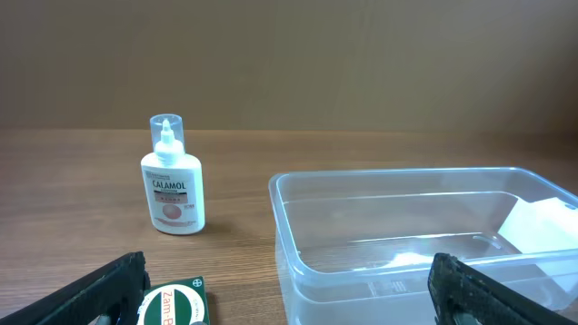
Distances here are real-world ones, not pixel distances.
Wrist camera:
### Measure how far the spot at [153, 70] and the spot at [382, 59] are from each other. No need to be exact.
approx. 45 centimeters

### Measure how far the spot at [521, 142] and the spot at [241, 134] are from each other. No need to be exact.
approx. 67 centimeters

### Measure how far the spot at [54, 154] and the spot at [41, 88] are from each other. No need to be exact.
approx. 14 centimeters

